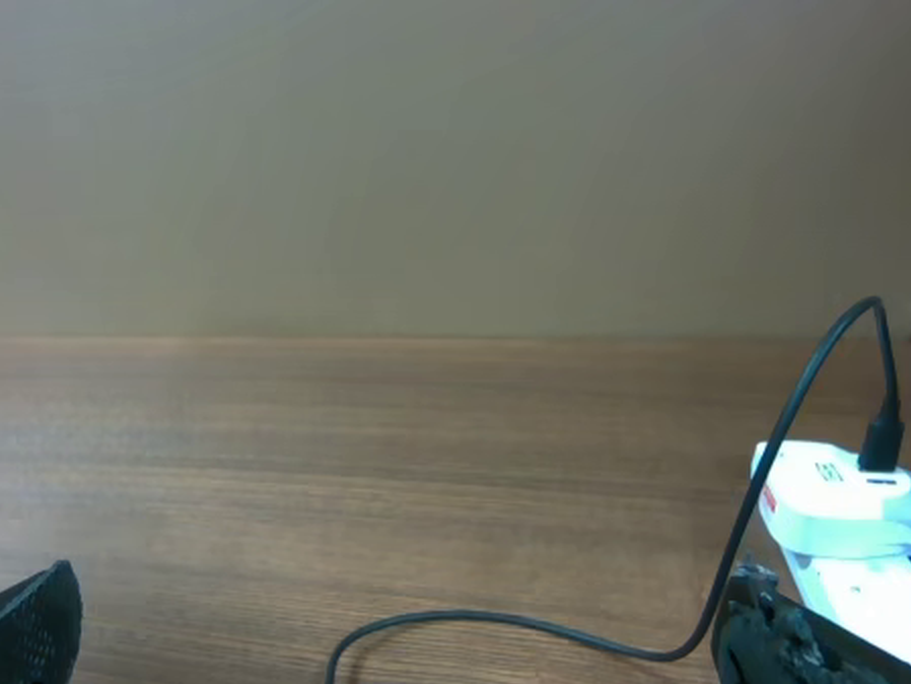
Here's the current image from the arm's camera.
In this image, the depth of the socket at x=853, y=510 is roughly 29.9 cm.
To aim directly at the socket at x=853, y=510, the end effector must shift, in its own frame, down.
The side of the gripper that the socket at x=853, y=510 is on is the right.
